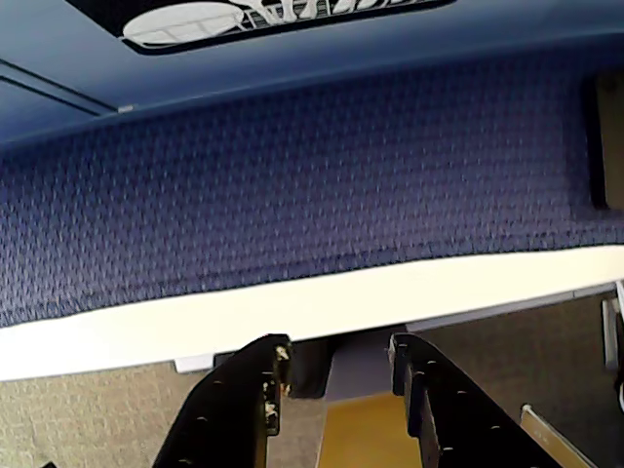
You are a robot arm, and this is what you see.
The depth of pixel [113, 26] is 22 cm.
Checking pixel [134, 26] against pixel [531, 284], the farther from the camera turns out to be pixel [531, 284].
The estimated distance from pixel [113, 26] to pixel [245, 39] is 5 cm.
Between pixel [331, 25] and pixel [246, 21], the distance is 4 cm.
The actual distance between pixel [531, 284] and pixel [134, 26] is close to 24 cm.
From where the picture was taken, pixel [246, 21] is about 23 cm away.
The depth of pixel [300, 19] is 24 cm.
